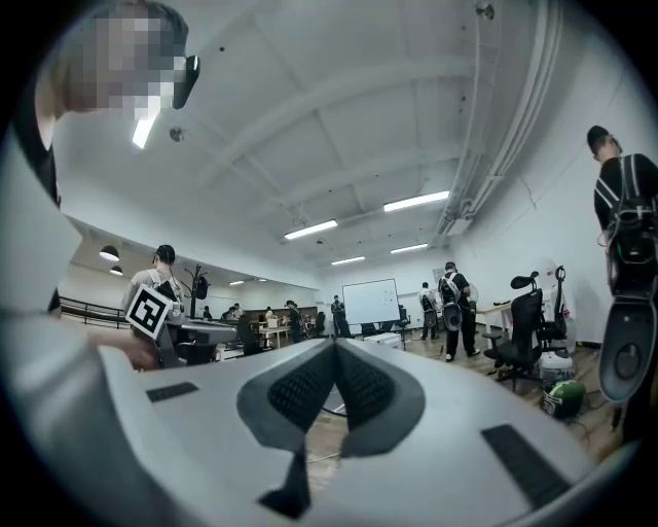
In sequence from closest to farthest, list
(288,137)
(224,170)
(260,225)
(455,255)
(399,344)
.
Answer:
(399,344), (288,137), (224,170), (260,225), (455,255)

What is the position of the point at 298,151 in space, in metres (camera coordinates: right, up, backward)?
(-0.657, 2.002, -2.458)

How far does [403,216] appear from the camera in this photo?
13.806ft

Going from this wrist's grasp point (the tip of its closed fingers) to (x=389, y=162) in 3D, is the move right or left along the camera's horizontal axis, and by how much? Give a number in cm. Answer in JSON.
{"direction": "right", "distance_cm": 105.9}

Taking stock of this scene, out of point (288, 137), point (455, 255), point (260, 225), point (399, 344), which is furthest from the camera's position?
point (455, 255)

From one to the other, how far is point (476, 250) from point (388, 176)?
3.275 metres

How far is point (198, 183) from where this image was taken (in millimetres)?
2524

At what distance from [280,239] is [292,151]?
2840 mm

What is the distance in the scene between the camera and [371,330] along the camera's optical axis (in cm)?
382.1

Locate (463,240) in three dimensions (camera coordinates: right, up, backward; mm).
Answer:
(4206, 676, -4188)

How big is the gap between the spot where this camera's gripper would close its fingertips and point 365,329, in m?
4.661

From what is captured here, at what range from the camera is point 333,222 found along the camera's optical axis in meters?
2.992

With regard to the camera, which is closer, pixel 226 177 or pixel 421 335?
pixel 226 177

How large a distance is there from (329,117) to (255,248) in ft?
11.355

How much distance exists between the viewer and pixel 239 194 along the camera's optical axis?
122.13 inches

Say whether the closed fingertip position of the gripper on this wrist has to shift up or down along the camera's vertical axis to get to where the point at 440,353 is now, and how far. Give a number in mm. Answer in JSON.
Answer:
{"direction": "down", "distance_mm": 1854}

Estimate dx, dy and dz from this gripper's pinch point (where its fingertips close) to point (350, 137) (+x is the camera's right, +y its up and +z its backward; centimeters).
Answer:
(27.6, 219.0, -214.8)

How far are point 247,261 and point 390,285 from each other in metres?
3.495

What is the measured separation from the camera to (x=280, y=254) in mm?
4730

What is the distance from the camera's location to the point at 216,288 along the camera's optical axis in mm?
4677

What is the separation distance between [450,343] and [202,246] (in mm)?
5131

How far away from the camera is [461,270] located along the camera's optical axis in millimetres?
4605

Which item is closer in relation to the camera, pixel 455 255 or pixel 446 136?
pixel 446 136

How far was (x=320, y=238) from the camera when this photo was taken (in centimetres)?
508.3

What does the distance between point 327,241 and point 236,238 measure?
285.7cm

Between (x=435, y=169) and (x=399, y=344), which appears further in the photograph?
(x=435, y=169)

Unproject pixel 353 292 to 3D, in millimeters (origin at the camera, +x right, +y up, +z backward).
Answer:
(430, -732, -3499)
